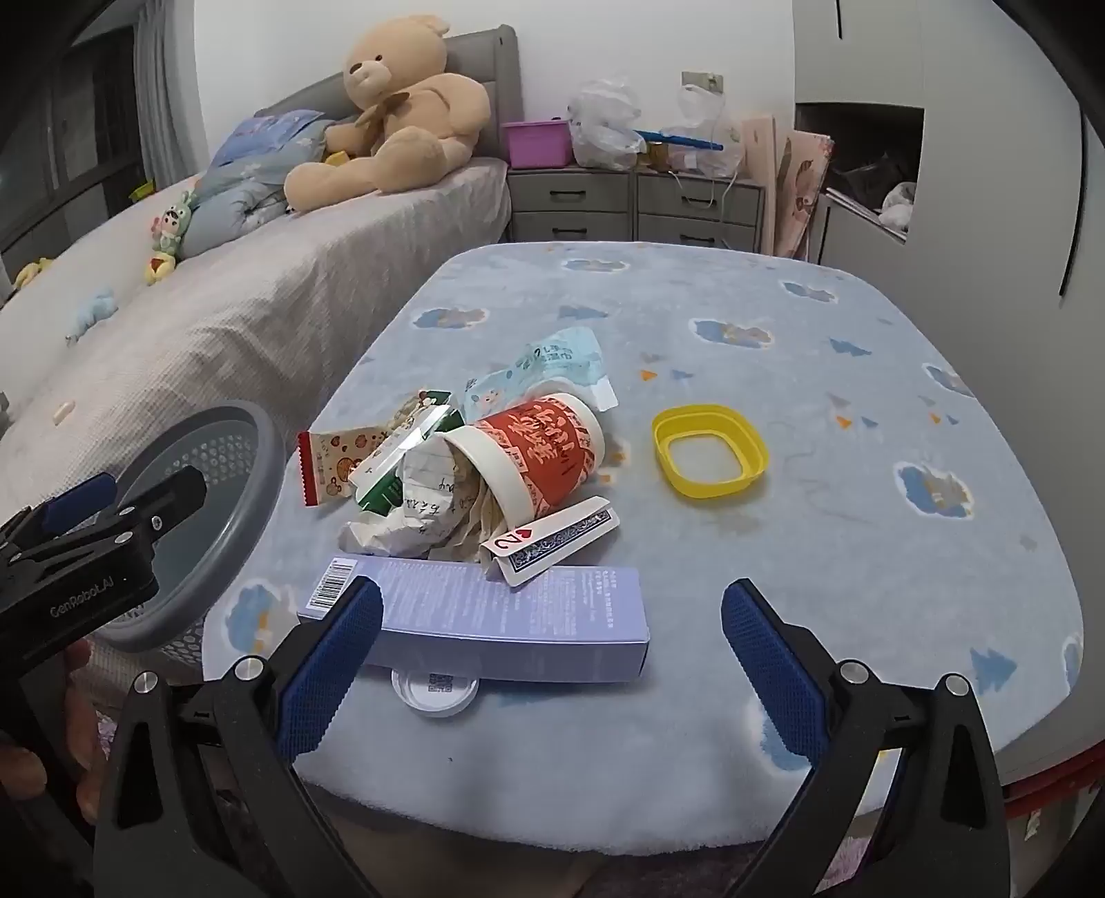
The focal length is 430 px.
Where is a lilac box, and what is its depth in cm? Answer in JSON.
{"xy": [498, 615], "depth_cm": 16.0}
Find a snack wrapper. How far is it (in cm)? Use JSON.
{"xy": [339, 463], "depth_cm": 25.4}
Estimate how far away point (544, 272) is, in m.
0.51
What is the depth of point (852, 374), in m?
0.33
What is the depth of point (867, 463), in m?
0.25
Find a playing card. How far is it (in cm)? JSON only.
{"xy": [553, 539], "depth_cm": 19.2}
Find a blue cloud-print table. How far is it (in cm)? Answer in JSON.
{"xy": [795, 387], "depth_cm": 31.7}
